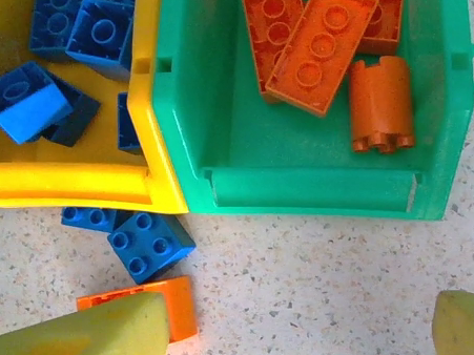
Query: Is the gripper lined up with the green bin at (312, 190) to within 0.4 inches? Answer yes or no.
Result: No.
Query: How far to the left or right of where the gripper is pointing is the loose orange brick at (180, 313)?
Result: Left: 2.4 inches.
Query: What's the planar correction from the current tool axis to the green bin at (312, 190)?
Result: Right: 0.3 inches, down: 0.9 inches.
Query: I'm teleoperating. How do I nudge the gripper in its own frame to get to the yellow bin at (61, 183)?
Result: Left: 4.6 inches, down: 1.1 inches, forward: 4.3 inches.
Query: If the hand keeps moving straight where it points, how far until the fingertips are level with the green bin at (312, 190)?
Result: 3.6 inches.
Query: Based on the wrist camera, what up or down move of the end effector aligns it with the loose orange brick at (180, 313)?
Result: Down: 3.6 inches.
